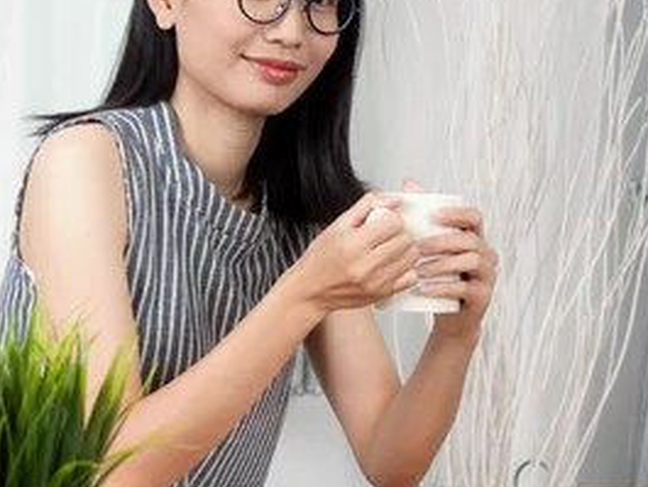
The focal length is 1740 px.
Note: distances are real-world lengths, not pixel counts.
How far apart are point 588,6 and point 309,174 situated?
1.17m

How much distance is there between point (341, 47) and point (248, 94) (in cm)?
22

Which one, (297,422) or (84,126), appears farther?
(297,422)

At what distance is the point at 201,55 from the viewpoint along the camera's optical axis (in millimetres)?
1901

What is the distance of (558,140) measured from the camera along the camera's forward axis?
10.1 feet

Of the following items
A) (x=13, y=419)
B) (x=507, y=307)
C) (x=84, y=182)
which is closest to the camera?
(x=13, y=419)

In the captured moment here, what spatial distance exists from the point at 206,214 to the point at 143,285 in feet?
0.39

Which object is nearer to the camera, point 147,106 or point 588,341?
point 147,106

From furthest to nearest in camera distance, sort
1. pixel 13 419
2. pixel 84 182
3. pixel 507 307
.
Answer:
1. pixel 507 307
2. pixel 84 182
3. pixel 13 419

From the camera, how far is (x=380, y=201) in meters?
1.51

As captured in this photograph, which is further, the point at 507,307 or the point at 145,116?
the point at 507,307

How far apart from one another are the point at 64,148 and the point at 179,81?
23 centimetres

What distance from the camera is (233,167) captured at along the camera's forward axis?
199cm

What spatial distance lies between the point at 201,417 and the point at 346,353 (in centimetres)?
41

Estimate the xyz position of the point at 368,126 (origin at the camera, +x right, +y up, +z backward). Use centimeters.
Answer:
(8, 21, -307)

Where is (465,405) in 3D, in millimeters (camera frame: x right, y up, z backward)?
(235, -266, -2894)

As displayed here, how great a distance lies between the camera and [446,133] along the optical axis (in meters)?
3.09

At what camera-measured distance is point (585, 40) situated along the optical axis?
3064mm

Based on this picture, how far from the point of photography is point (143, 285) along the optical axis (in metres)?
1.87

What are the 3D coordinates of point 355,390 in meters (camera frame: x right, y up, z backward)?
(0.04, -0.17, -2.00)

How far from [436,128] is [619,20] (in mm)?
403

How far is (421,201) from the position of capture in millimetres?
1499

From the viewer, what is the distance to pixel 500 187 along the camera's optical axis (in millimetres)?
2962
